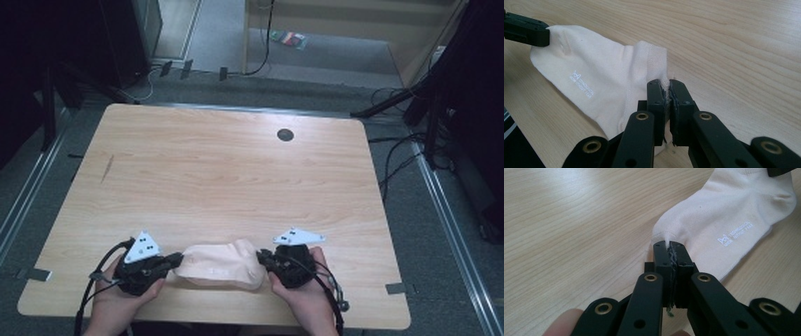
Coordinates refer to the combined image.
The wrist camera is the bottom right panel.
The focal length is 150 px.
> how far the small white printed logo at (735, 233) from the point at (626, 261)
Use m. Tell me briefly.
Approximately 0.118 metres.
> Between the point at (645, 210) and the point at (626, 261), which is further from where the shot was taken? Tell me briefly.
The point at (645, 210) is deeper.
> If you measured straight from the point at (724, 253) to the point at (670, 198) with a ruler, what would you get (m)? Tell me briefly.
Approximately 0.103 metres.
> Range to the small white printed logo at (735, 233) (m)? Tell me briefly.
I'd say 0.161 metres.
> checking depth order, the point at (785, 186) or the point at (724, 253) nearer the camera? Tell me briefly.
The point at (724, 253), I think.
> What's the distance to the point at (752, 227) from the camera position (m)? Tell me briefly.
Approximately 0.167 metres.
